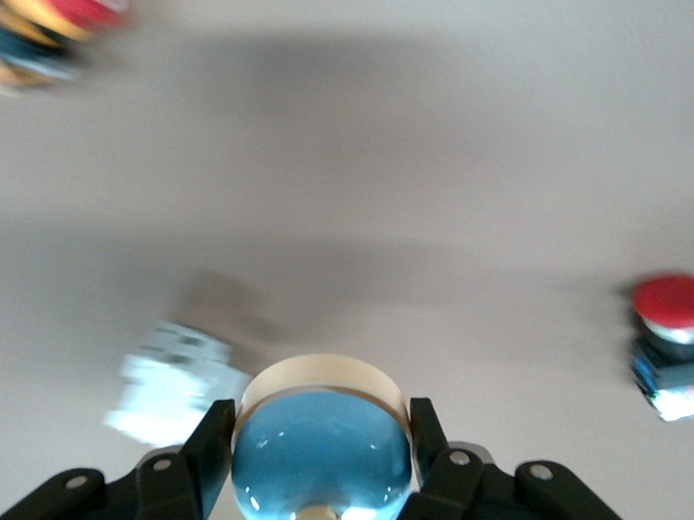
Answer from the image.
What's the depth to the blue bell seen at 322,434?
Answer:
11.2 centimeters from the camera.
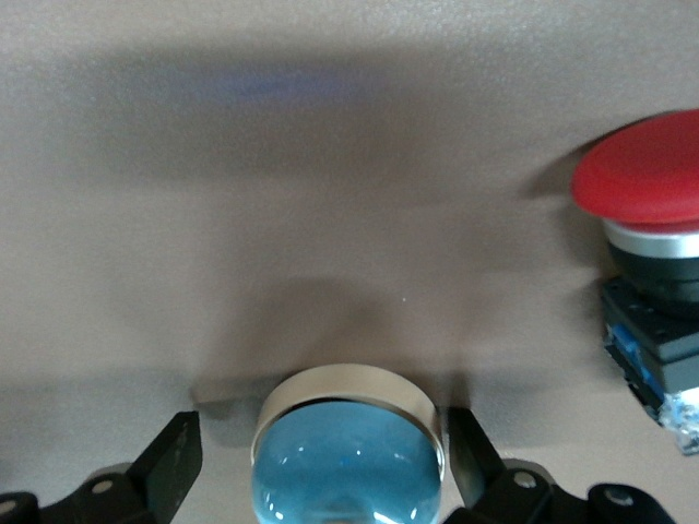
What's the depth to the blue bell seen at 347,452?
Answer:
11.3 centimeters from the camera.
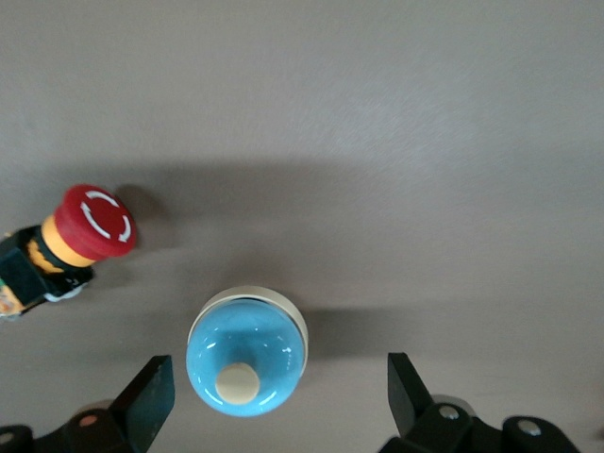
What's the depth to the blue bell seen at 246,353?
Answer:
16.7 centimeters from the camera.
